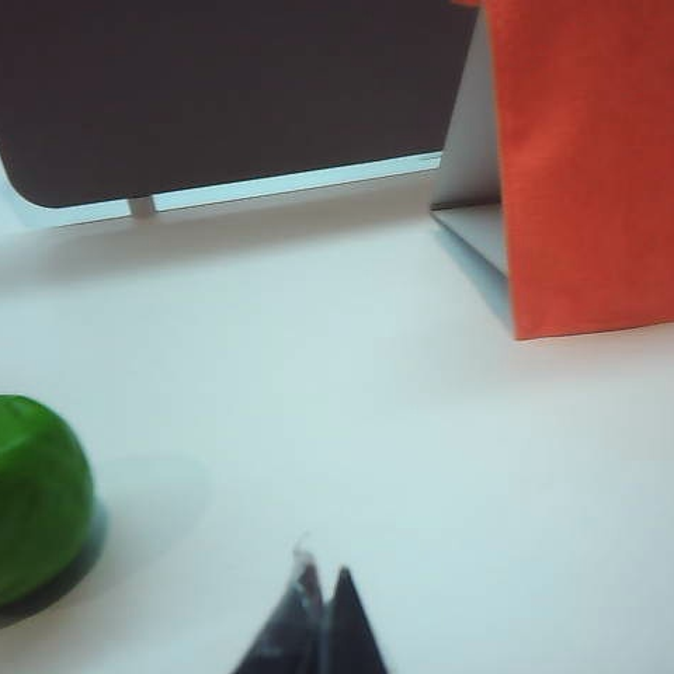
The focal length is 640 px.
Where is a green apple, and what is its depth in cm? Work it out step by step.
Position in the image: (10, 480)
Endpoints: (9, 396), (9, 601)
Size in the image = 601 - 396 = 205 px
True size ≈ 7.7 cm
Distance from the camera = focal length · true size / size in the image = 640 · 7.7 / 205 = 24.0 cm
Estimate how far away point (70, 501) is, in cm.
24.6
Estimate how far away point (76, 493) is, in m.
0.250
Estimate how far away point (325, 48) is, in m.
0.587
